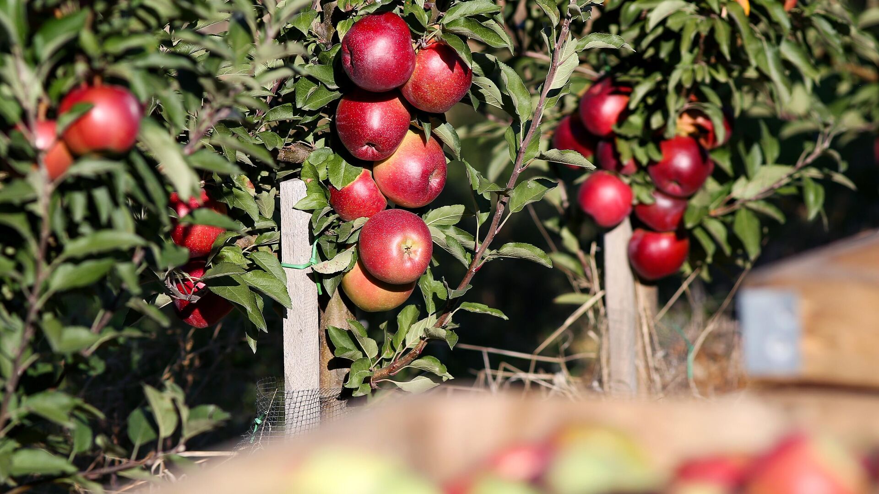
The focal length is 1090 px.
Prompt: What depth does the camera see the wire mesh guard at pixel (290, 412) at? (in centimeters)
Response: ~124.3 centimeters.

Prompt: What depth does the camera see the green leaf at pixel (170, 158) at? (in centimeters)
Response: ~89.3 centimeters.

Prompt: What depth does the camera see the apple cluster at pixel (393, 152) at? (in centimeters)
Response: ~120.5 centimeters.

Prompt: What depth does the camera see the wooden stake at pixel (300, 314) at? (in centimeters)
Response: ~124.7 centimeters.

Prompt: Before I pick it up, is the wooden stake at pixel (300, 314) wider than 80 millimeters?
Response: Nope.

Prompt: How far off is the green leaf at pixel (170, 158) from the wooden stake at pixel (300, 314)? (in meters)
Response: ~0.389 meters.

